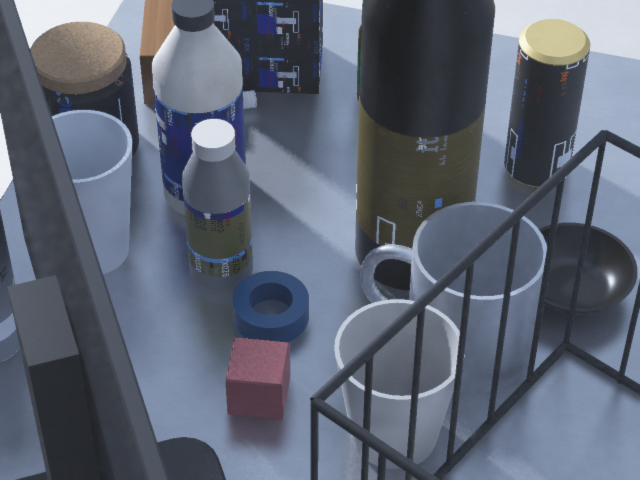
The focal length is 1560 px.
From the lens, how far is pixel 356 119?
1300mm

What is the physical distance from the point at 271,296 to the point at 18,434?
212 mm

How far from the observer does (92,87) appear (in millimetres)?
1184

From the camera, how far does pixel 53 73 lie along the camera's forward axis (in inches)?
46.51

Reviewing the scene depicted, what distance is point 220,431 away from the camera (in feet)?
3.530

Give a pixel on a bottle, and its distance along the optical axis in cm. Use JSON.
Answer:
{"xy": [194, 89], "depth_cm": 112.6}

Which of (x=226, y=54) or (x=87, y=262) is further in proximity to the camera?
(x=226, y=54)

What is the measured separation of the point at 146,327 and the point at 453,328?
0.807 feet

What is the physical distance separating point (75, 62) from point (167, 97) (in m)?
0.097

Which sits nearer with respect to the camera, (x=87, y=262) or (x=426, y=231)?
(x=87, y=262)

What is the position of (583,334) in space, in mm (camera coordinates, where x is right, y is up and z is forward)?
(192, -69, 1138)

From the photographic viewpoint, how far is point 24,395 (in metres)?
1.097

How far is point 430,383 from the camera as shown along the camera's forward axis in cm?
106.5

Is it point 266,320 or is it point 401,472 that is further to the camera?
point 266,320

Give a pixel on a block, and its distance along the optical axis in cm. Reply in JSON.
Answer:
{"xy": [258, 378], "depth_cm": 105.9}

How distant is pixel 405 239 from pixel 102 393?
47.3cm

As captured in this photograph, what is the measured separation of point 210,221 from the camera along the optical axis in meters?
1.114

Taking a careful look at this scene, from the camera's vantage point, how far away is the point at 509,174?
1.248m

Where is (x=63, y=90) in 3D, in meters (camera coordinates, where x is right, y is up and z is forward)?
(-0.194, 0.113, 1.183)
